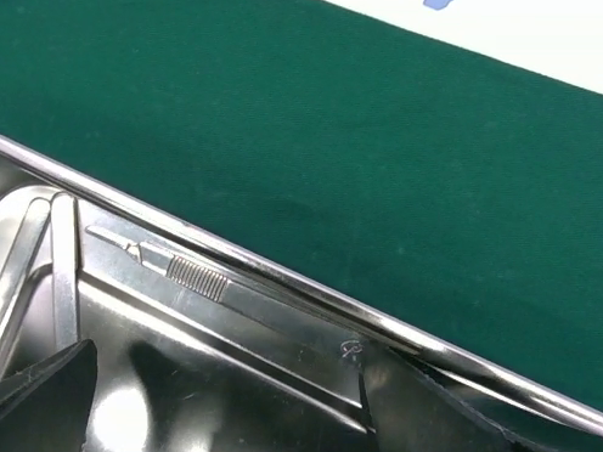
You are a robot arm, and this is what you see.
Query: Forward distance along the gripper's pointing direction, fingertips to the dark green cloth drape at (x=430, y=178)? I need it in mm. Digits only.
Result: 40
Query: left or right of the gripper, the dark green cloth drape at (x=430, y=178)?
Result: right
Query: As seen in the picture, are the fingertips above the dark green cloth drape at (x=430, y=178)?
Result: no
